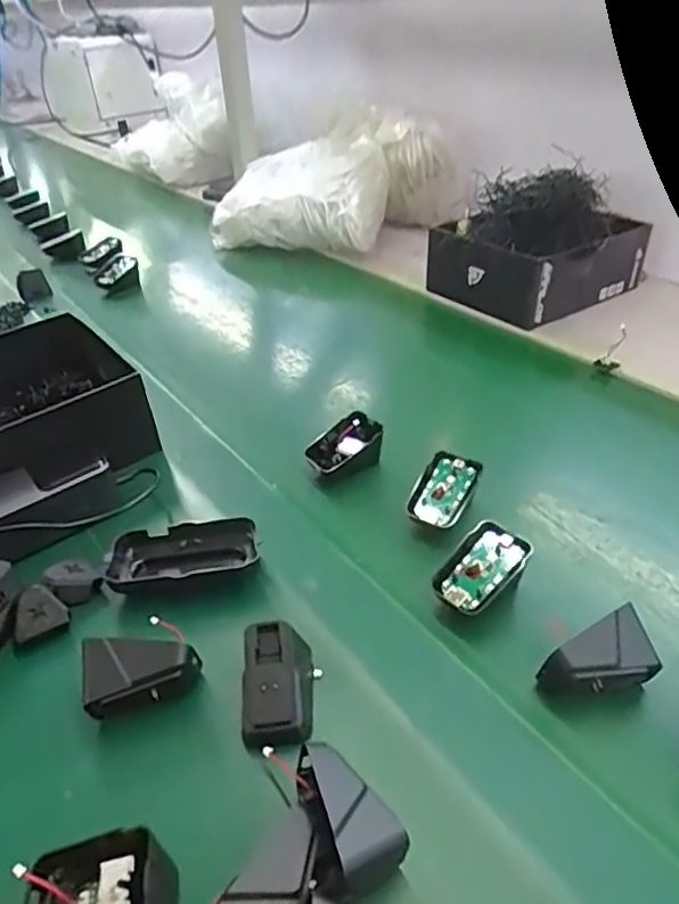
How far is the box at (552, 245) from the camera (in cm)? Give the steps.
Edges: (428, 245), (648, 245)
Physical size: about 29.3 cm
Size in the image = 648 - 428 = 220 px
Focal length: about 640 px
Distance = focal length * physical size / size in the image = 640 * 29.3 / 220 = 85.2 cm
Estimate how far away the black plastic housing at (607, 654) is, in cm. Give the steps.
Edges: (541, 689), (643, 626)
Physical size: about 7.2 cm
Size in the image = sqrt((643 - 541)^2 + (689 - 626)^2) = 120 px
Distance = focal length * physical size / size in the image = 640 * 7.2 / 120 = 38.4 cm
